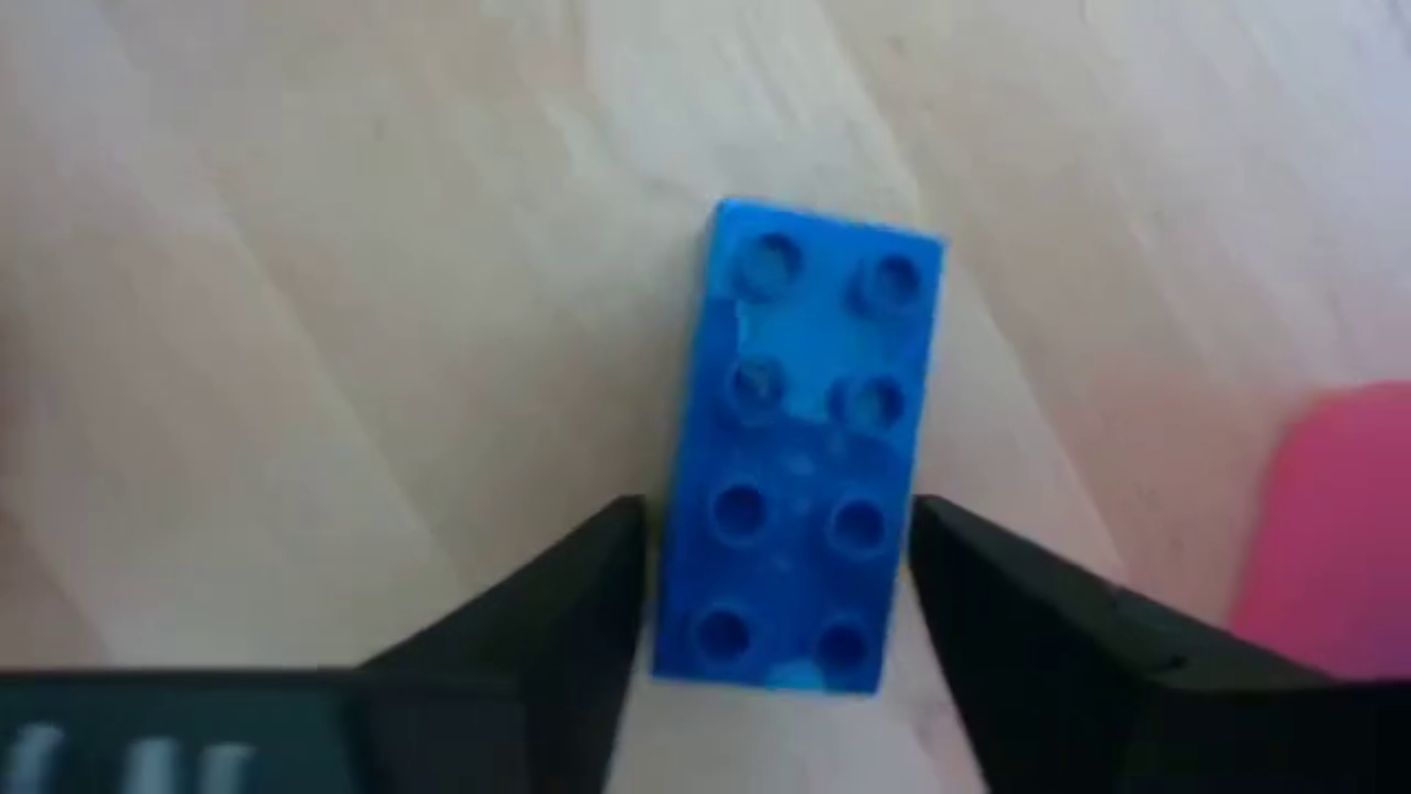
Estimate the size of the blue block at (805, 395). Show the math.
True size ≈ 6.1 cm
Opposite edges: (762, 684), (832, 219)
Apparent size = √((832 − 762)² + (684 − 219)²) = 470 px
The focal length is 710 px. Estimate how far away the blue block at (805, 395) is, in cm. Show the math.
Depth = focal length × true size ÷ apparent size = 710 × 6.1 ÷ 470 = 9.2 cm
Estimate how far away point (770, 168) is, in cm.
11.1
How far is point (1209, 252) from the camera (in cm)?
12.1
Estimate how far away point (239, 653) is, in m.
0.10
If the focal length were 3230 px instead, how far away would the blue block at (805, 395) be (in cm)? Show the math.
Depth = focal length × true size ÷ apparent size = 3230 × 6.1 ÷ 470 = 41.9 cm
